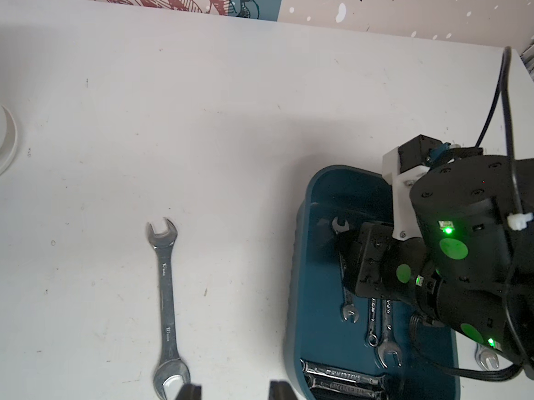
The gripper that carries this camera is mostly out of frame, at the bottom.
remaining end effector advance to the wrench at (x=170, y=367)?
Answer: Something like 5.8 in.
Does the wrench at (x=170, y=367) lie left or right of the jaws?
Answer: Looks like left.
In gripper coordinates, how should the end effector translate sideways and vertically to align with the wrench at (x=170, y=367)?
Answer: Move 2.6 in to the left and 6.7 in down.
